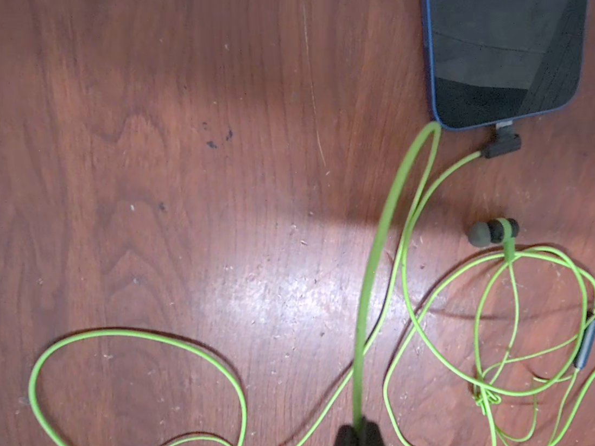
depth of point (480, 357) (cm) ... 20.8
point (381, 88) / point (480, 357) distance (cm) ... 16.1
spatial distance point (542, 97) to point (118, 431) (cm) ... 27.0
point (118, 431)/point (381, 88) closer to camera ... point (381, 88)
